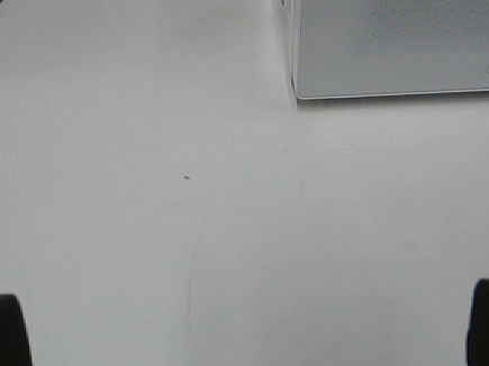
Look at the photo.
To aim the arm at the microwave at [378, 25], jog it 11.6 centimeters right and 4.3 centimeters up.
